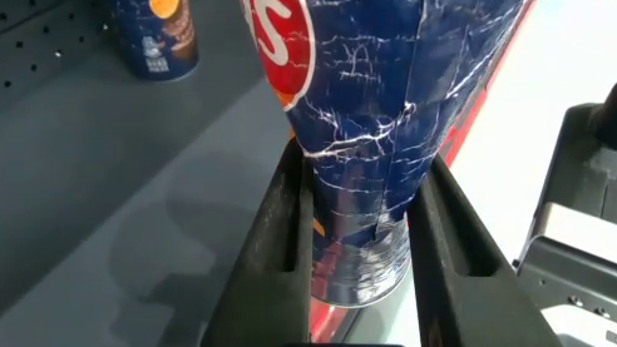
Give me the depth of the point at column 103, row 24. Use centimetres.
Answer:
Roughly 39 cm.
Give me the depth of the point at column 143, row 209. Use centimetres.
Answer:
Roughly 30 cm.
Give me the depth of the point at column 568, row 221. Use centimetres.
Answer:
Roughly 46 cm.
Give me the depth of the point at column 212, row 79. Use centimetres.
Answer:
Roughly 39 cm.
